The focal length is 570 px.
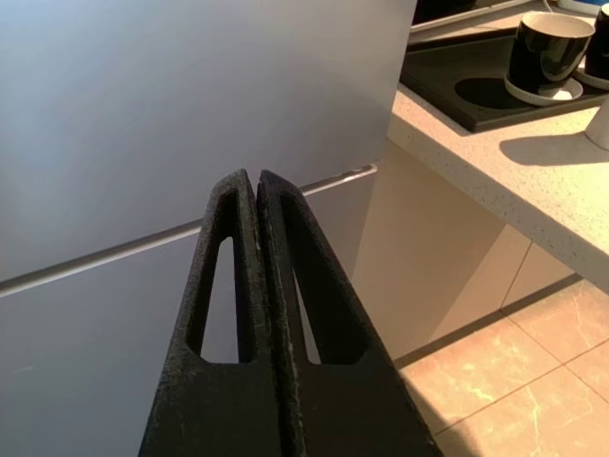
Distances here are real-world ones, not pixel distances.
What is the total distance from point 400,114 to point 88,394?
55.7 centimetres

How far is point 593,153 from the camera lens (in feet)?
2.50

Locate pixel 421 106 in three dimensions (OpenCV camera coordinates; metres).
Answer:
(0.154, -0.169, 0.819)

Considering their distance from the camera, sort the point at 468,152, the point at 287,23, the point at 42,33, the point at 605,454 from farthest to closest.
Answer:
the point at 605,454
the point at 468,152
the point at 287,23
the point at 42,33

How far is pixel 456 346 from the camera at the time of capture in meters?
1.56

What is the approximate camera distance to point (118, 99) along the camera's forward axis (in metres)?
0.50

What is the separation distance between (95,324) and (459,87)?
0.59m

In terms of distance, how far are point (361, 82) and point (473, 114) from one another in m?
0.19

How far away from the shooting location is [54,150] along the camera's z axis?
0.50 metres

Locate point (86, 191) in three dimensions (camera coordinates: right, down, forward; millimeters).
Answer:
(-218, -37, 543)

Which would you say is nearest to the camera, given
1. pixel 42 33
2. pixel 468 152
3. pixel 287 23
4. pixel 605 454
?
pixel 42 33

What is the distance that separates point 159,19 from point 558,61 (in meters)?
0.56

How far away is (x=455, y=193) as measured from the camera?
3.545ft

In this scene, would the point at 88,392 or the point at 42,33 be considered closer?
the point at 42,33

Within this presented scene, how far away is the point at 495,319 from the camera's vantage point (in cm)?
163.5

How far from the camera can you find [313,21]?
58.3 cm

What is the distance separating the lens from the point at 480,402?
57.39 inches

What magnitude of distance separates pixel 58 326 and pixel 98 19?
357 millimetres

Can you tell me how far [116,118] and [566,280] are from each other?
1524mm

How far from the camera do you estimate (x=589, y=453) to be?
1409 millimetres

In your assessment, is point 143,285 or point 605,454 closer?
point 143,285

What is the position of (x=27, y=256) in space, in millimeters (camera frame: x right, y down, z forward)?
(-282, 28, 545)

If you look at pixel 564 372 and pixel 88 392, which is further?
pixel 564 372
